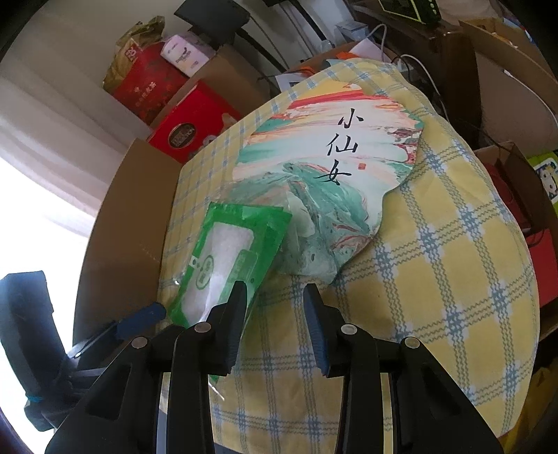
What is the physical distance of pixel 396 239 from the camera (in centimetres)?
10.9

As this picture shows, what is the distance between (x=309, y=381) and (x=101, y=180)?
638 mm

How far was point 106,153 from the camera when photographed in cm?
45.1

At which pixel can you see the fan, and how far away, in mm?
[334,153], 152 mm

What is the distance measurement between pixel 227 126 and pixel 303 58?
0.57 meters

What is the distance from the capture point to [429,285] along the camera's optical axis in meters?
0.09

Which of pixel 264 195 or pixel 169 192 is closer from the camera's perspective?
pixel 264 195

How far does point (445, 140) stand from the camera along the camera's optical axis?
0.336 feet

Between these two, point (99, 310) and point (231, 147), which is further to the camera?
point (231, 147)

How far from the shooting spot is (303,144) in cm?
18.0

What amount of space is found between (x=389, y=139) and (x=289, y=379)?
173 millimetres

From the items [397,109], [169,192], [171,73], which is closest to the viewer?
[397,109]

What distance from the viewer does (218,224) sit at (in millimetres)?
197

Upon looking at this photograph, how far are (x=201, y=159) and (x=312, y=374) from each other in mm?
333

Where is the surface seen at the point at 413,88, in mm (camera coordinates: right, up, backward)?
(131, 135, -136)

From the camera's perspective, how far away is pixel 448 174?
97 millimetres

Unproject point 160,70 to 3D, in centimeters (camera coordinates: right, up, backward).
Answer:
(-36.4, 51.5, -46.9)

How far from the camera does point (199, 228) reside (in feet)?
0.80
